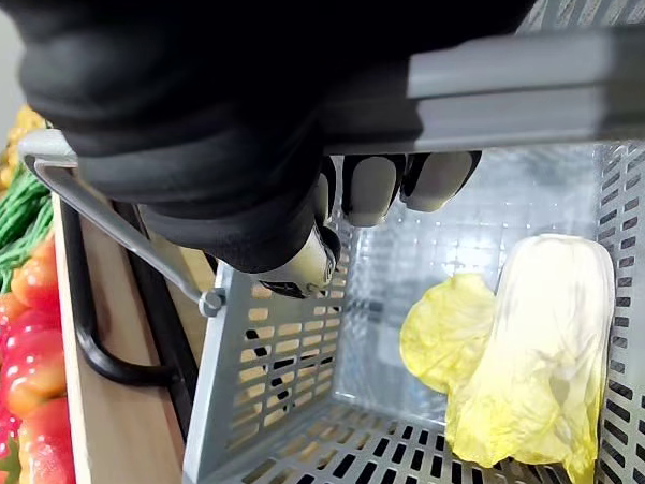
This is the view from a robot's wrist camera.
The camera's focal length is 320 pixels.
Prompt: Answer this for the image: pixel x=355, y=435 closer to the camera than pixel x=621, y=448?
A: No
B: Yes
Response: A

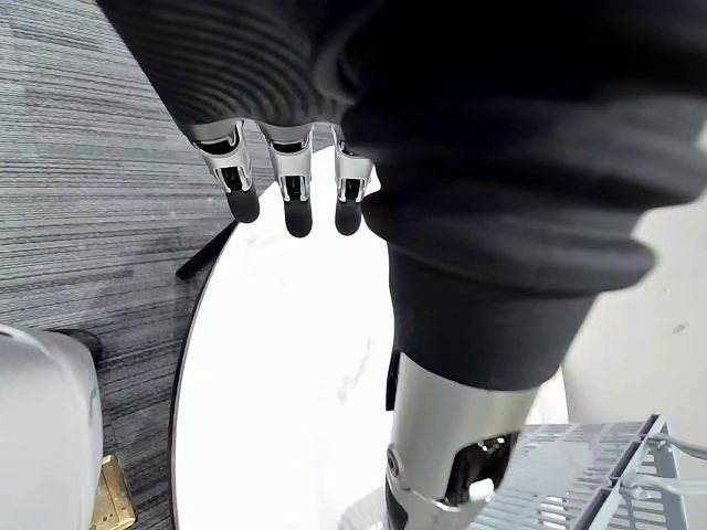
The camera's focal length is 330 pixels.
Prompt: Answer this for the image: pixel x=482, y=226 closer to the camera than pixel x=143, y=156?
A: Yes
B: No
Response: A

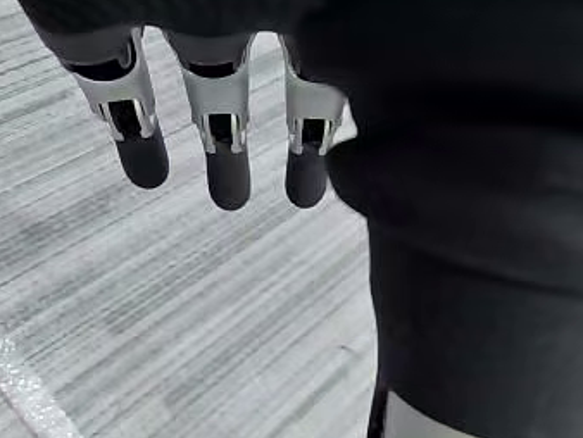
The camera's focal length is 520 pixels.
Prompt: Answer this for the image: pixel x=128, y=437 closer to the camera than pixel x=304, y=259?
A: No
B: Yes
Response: B

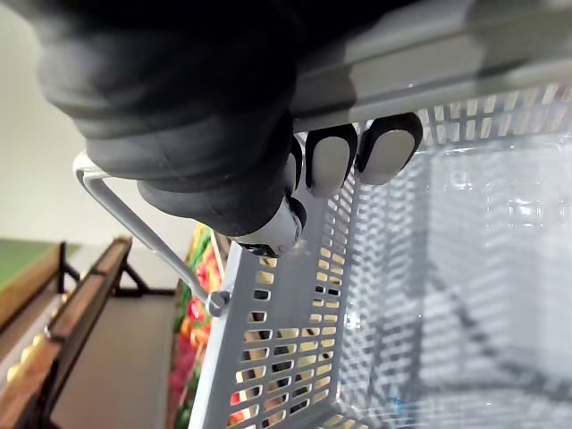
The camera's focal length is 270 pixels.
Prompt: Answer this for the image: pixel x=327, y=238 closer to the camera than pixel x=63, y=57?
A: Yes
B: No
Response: B

